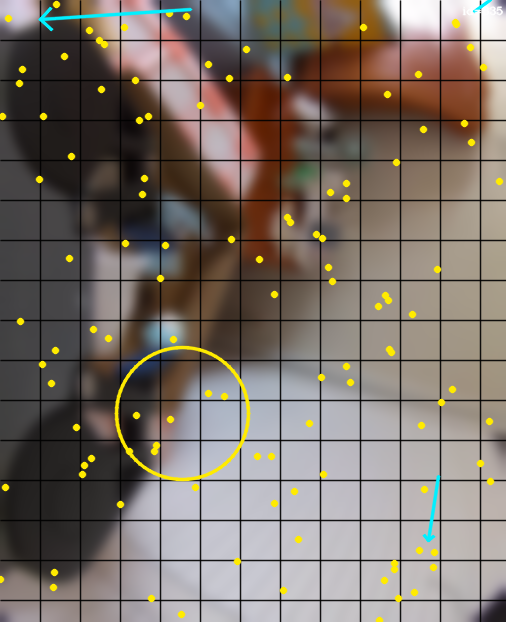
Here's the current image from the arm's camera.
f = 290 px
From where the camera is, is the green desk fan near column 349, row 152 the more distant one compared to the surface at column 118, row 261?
yes
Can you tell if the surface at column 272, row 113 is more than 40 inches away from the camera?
no
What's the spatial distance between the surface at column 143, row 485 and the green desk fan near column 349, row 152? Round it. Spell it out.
thirty-three inches
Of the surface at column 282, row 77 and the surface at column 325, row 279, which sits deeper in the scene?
the surface at column 325, row 279
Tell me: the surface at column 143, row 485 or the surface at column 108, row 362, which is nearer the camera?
the surface at column 108, row 362
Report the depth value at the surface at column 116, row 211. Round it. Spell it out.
three inches
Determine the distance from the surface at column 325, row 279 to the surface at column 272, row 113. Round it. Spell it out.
twenty inches
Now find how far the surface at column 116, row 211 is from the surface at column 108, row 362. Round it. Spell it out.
ten inches
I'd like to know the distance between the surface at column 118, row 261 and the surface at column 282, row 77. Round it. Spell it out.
twenty-nine inches
